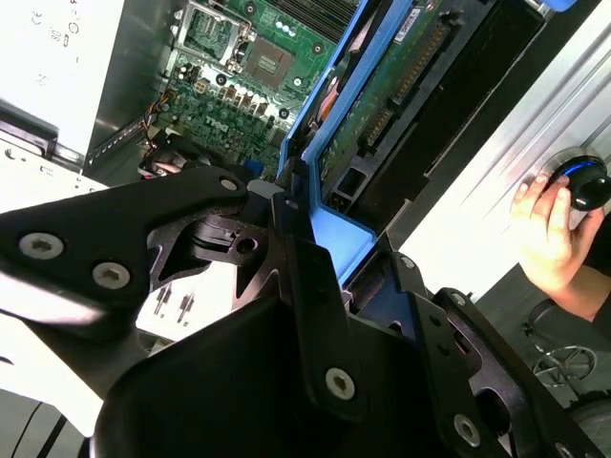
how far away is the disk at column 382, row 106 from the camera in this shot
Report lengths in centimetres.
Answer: 13cm or so.
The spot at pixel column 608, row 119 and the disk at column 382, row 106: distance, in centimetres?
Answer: Straight line: 45cm.
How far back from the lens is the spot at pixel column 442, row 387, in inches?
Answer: I'd estimate 3in.
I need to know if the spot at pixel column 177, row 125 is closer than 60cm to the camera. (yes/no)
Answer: Yes.
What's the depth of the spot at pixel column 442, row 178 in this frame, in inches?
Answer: I'd say 11in.
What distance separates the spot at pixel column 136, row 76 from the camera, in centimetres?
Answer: Maybe 32cm.
